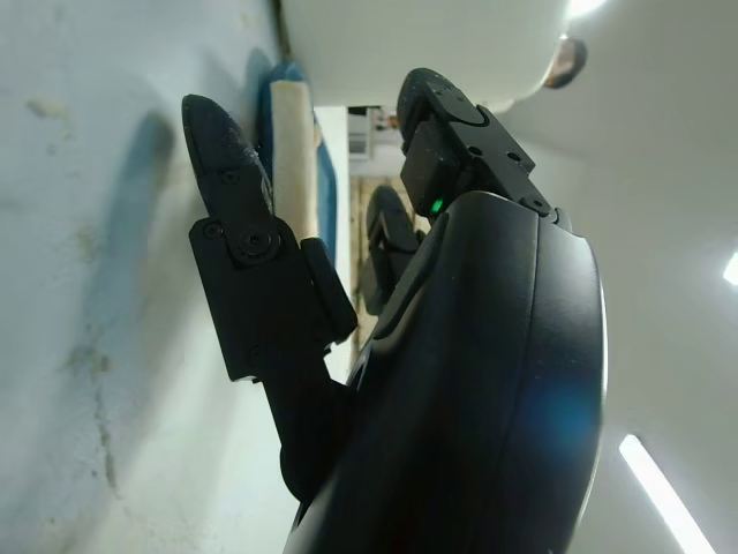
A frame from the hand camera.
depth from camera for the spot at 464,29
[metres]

0.205

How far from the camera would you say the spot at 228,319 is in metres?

0.074

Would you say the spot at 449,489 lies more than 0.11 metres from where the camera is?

Nope.

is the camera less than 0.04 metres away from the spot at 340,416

Nope.

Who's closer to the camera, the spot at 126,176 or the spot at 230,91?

spot at 126,176

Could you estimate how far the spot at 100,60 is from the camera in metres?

0.087

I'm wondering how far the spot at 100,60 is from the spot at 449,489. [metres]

0.122

